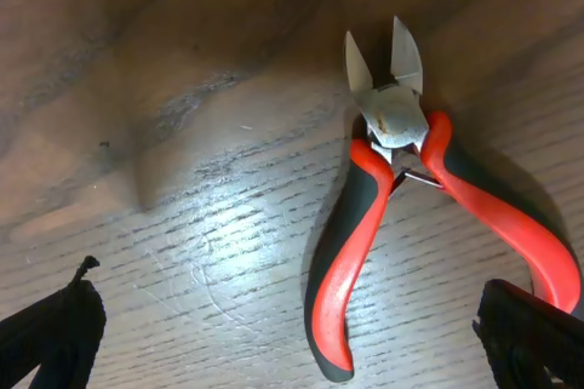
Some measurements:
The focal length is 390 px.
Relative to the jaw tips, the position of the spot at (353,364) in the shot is lower.
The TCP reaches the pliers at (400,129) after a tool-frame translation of 3 centimeters right, 4 centimeters up and 2 centimeters forward.
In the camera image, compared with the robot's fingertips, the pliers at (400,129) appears higher.
